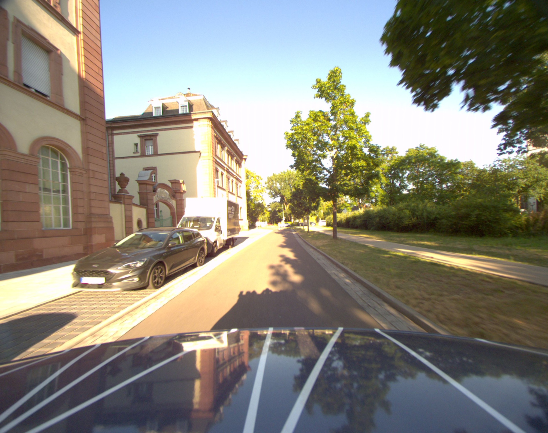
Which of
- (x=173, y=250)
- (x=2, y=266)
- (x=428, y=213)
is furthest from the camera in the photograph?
(x=428, y=213)

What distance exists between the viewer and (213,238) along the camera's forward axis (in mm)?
9914

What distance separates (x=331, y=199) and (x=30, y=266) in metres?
13.9

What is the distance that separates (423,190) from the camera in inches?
2191

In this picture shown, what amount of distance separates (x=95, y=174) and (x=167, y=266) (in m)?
8.34

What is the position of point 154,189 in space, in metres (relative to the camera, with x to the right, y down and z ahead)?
(-9.99, -2.19, 17.08)

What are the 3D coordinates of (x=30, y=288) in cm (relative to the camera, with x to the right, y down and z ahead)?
(-673, 200, 551)

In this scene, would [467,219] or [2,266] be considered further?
[467,219]

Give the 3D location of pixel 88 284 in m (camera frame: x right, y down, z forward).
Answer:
(-3.93, 1.43, 4.24)

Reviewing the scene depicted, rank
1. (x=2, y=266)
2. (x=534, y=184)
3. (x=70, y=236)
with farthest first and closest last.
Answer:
1. (x=534, y=184)
2. (x=70, y=236)
3. (x=2, y=266)

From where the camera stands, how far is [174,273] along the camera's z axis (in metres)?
5.95

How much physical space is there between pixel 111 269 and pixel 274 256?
679cm

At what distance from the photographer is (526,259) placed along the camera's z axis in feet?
21.7

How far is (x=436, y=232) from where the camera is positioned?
13650 millimetres

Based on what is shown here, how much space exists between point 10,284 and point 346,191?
14.7 metres

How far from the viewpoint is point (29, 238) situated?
7531 mm

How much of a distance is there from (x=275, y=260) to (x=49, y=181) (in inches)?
404

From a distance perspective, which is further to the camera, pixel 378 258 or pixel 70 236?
pixel 70 236

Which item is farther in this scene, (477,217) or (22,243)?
(477,217)

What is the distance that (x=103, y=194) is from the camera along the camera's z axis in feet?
34.7

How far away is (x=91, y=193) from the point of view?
9954mm

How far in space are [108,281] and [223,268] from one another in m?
4.07

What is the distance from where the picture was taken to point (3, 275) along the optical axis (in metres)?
6.73
